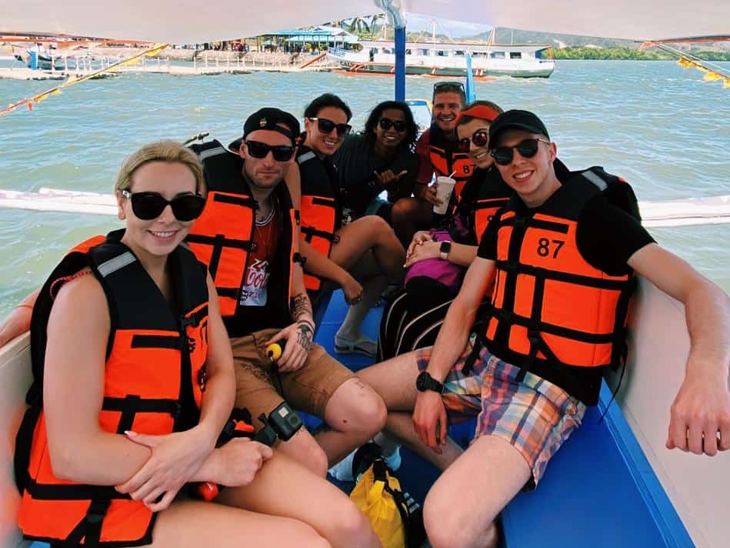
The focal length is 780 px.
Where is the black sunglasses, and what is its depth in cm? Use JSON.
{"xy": [158, 203], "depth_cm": 136.5}
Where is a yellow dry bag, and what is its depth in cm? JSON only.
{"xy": [385, 512], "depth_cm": 163.2}
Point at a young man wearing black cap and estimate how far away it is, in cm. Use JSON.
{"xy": [543, 356], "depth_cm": 166.9}
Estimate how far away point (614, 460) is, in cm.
167.3
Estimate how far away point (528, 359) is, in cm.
168.1
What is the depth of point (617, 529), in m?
1.484
